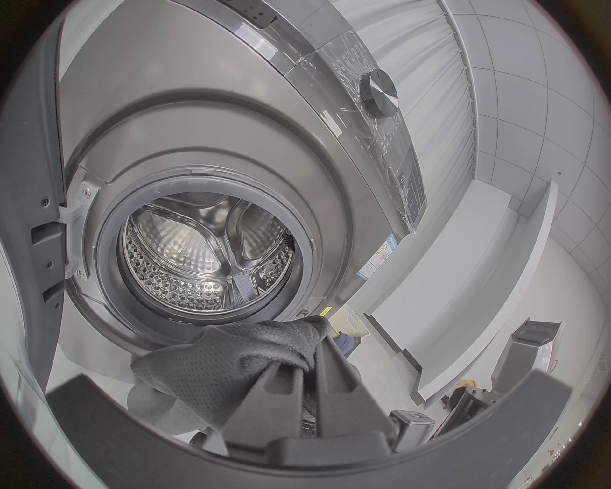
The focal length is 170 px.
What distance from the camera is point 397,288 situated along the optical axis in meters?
2.12

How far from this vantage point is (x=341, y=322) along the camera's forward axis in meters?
0.97

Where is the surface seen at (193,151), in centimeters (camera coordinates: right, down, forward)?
(-10.3, -8.5, 12.1)

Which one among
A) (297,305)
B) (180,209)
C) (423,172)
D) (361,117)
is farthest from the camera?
(423,172)

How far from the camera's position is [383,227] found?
0.29m

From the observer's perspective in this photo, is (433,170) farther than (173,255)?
Yes

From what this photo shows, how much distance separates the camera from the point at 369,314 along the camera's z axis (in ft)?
7.25

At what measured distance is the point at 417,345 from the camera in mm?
1791

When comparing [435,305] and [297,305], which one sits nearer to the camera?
[297,305]

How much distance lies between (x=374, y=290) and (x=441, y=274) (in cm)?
104.1

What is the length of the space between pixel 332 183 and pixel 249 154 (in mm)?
105

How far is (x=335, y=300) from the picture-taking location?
0.35m

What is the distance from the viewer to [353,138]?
167mm

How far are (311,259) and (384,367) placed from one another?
178.4 centimetres

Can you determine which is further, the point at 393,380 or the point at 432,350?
the point at 432,350

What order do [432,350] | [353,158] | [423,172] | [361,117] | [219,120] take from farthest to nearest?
[432,350], [423,172], [353,158], [361,117], [219,120]

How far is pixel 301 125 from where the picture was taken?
0.460 feet

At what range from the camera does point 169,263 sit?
1.271ft

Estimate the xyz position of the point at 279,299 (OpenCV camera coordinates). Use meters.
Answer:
(-0.053, 0.112, 0.323)

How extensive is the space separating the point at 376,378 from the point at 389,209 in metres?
1.51

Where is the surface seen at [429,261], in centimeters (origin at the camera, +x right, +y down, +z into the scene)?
(171.6, 23.9, 196.0)

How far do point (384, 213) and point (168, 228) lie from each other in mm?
528

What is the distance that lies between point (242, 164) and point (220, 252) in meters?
0.42
